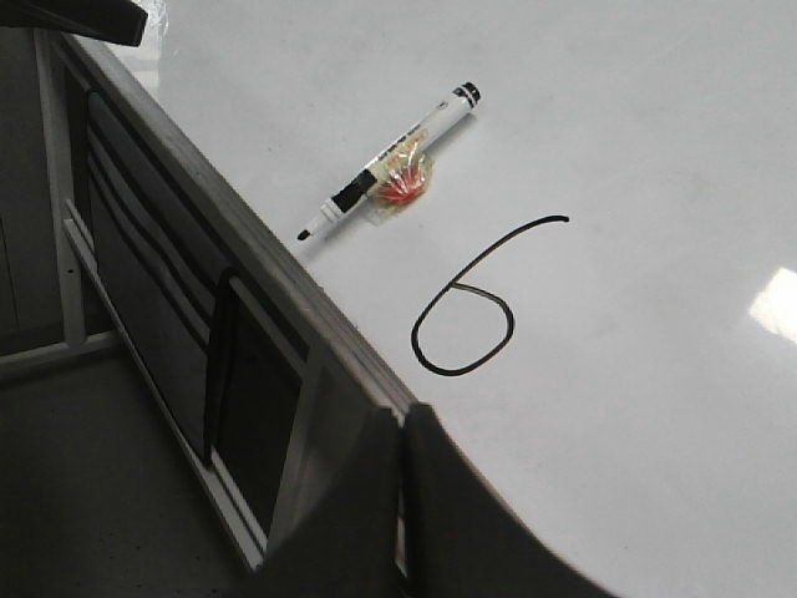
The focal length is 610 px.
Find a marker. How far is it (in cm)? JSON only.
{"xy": [463, 99], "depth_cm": 38.2}
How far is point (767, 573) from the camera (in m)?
0.236
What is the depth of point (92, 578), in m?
0.971
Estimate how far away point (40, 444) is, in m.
1.144
